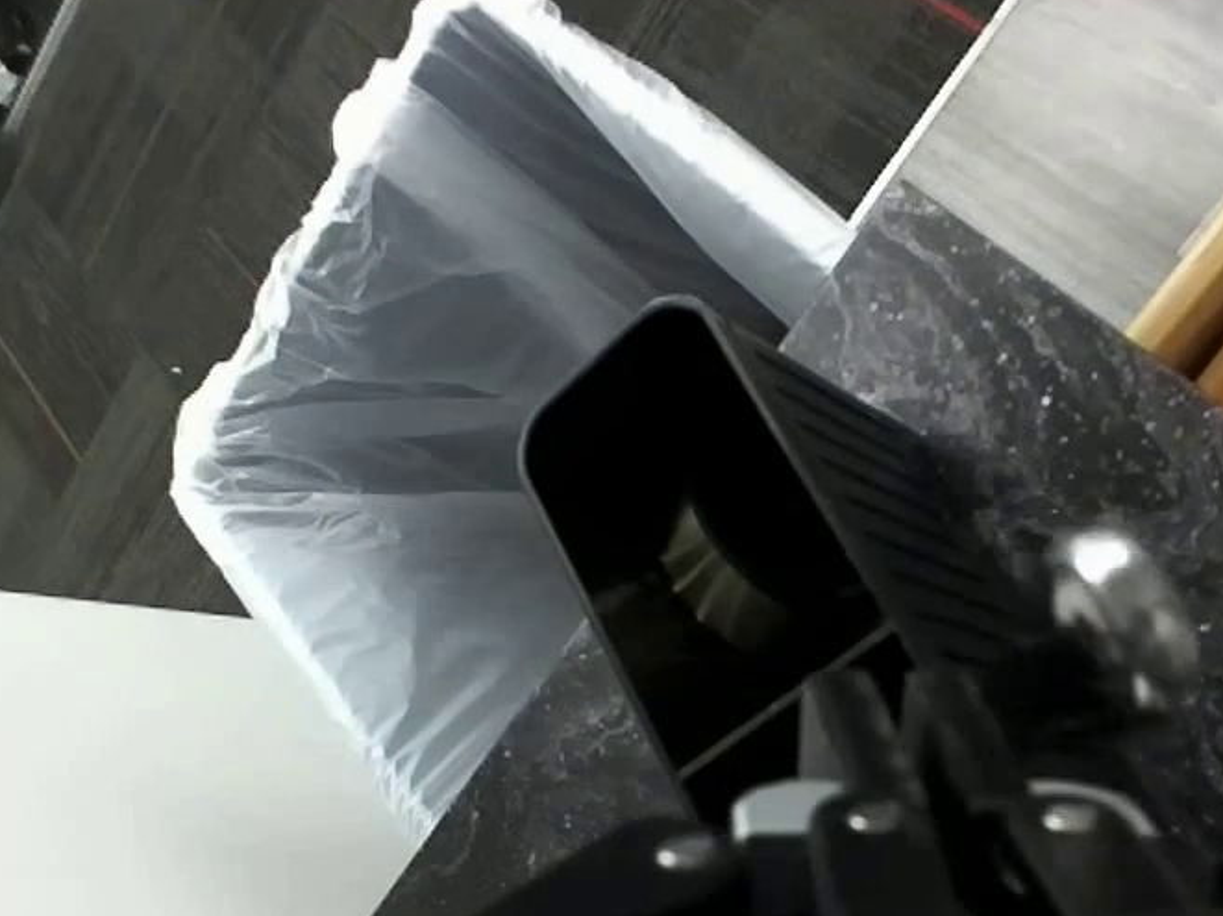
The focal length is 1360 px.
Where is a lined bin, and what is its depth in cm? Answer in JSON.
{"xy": [354, 396], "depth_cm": 85.4}
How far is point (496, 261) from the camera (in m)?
0.858
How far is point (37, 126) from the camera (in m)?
2.368
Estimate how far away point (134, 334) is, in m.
2.145
